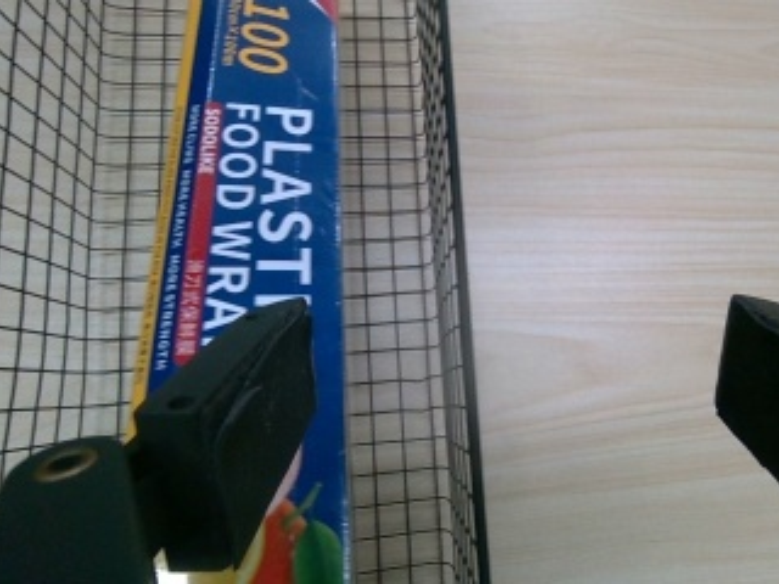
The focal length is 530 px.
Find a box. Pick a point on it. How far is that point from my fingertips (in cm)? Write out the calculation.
Where the fingertips would meet: at (510, 327), depth ≈ 11.4 cm
Box: at (247, 222), depth ≈ 14.7 cm
Forward = object depth - fingertip depth = 14.7 - 11.4 = 3.3 cm
Right of the fingertips ≈ -7.0 cm
Down from the fingertips ≈ -2.7 cm
Straight-line distance = √(forward² + right² + down²) = √(3.3² + (-7.0)² + (-2.7)²) = 8.2 cm
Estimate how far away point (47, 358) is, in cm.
21.4
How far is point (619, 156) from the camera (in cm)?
27.5
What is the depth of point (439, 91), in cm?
19.1
